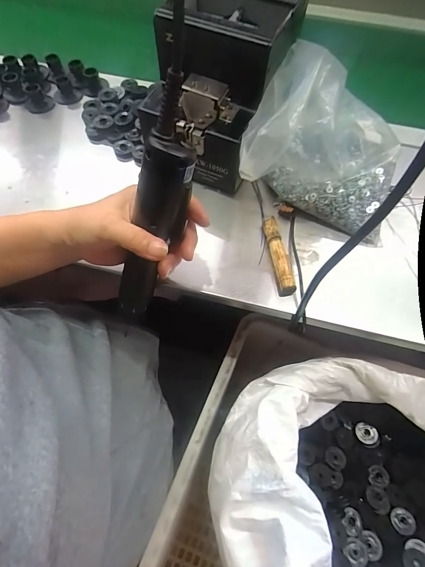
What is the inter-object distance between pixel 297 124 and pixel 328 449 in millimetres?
392

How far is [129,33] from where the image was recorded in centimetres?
57.8

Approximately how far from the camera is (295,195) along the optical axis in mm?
368

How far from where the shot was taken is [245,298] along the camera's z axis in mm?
332

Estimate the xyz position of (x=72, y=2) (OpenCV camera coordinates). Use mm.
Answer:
(-279, -560, 611)

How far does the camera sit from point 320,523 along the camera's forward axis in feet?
0.93

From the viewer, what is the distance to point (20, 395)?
199 mm

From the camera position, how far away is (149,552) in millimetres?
339

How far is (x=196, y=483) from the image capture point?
0.60 meters

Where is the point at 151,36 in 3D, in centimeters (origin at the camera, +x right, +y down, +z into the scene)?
(-11.3, -45.6, 56.6)

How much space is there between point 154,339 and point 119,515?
0.21 m

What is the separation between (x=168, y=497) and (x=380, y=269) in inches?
14.73

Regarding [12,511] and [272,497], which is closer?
[12,511]

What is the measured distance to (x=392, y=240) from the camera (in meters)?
0.36

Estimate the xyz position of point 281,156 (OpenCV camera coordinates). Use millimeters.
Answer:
(68, -125, 301)

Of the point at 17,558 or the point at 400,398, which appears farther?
the point at 400,398

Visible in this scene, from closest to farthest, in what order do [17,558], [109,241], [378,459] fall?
1. [17,558]
2. [109,241]
3. [378,459]

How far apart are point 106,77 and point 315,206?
384 mm

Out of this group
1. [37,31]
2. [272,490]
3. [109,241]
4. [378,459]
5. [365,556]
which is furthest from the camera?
[37,31]

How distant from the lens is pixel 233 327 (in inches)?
18.24

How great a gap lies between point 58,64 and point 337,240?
1.595ft

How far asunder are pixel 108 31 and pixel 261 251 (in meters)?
0.57

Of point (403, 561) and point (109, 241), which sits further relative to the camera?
point (403, 561)
